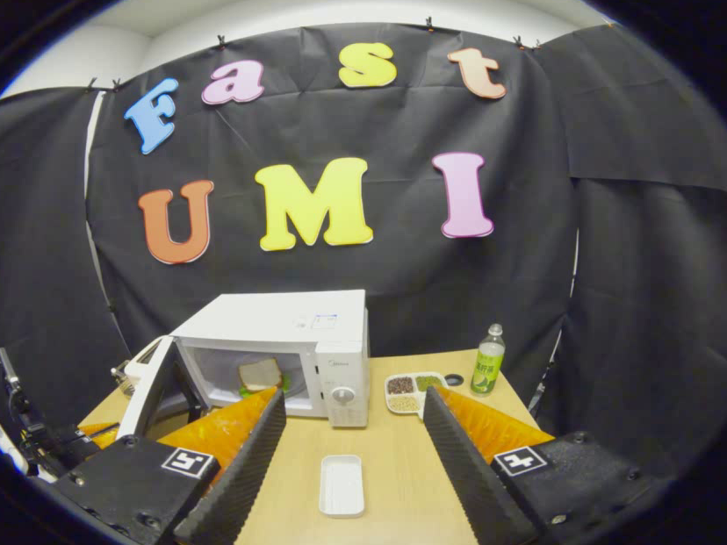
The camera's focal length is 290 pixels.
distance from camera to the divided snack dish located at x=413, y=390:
646 millimeters
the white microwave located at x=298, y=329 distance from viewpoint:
529 millimeters
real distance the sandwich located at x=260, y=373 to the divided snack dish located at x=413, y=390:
392 millimeters
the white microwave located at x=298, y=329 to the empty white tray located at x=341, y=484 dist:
356 millimeters
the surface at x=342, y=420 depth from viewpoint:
515 millimeters
